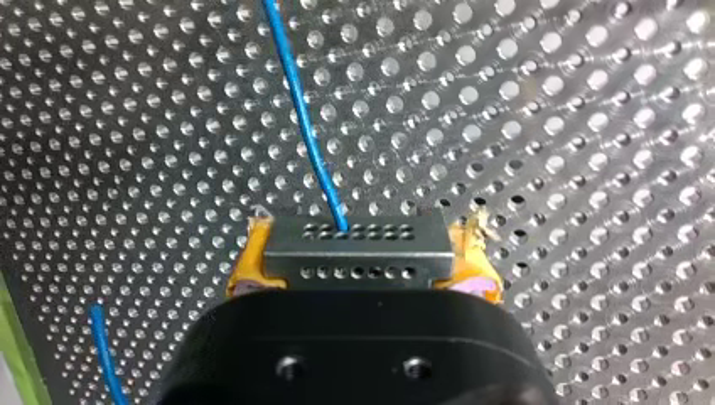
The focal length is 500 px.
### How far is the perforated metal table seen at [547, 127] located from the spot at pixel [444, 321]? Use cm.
20.2 cm

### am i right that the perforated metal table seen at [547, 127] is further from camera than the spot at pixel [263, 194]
Nope

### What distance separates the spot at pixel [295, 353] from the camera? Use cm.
7.5 cm

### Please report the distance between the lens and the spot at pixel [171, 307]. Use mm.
394 mm

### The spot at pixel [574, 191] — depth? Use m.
0.263 m

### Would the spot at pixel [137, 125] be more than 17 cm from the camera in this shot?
Yep

